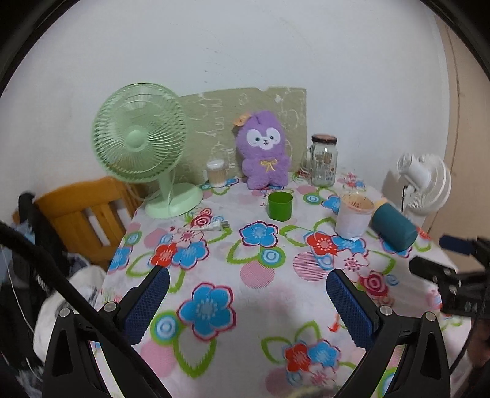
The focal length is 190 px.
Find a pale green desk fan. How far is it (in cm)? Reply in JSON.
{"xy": [144, 147], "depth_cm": 30.7}
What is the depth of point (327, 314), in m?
0.211
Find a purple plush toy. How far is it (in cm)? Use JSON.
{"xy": [264, 152], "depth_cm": 47.6}
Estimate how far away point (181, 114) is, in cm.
32.2
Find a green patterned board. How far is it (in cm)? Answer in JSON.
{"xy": [214, 119], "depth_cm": 49.9}
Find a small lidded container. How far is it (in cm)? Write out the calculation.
Location: (216, 173)
Edges: (216, 159), (218, 187)
Size in the image = √((218 − 216)² + (187 − 159)²) = 28 px
True size ≈ 8.4 cm
Distance = focal length × true size / size in the image = 190 × 8.4 / 28 = 57.0 cm
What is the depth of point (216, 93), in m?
0.456
